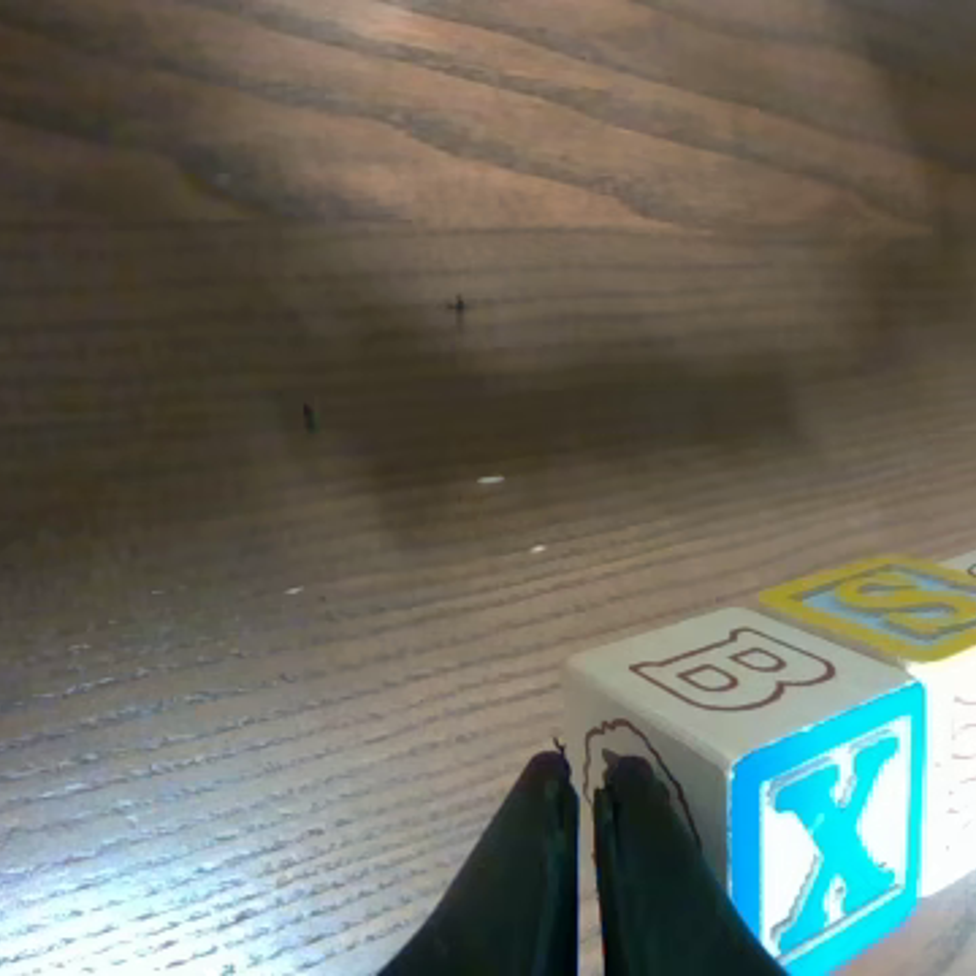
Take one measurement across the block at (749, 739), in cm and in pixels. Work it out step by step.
True span ~ 4.3 cm
Opposite edges: (631, 638), (918, 883)
Span in the image = sqrt((918 - 631)**2 + (883 - 638)**2) = 377 px
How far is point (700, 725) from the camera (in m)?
0.088
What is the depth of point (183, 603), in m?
0.147
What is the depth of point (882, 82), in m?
0.256
